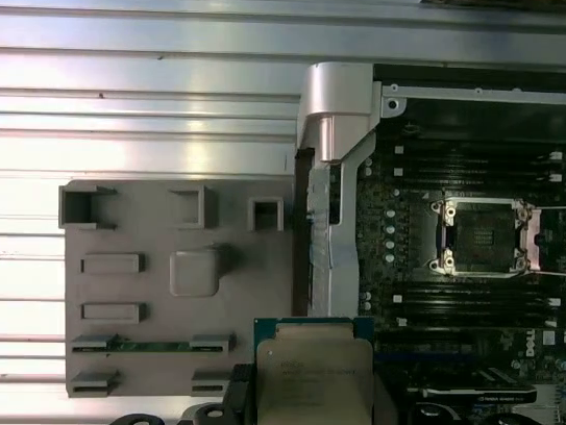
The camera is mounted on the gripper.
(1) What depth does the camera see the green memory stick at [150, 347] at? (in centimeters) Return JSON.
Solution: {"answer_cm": 38.6}
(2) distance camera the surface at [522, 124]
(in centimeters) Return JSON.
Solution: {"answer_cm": 31.3}
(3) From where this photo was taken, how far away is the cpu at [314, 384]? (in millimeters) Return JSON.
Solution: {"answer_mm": 149}
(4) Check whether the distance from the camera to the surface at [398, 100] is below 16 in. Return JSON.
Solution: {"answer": true}
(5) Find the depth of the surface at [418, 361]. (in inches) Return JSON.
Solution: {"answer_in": 14.8}
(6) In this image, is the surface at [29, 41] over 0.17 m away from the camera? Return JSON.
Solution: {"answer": true}
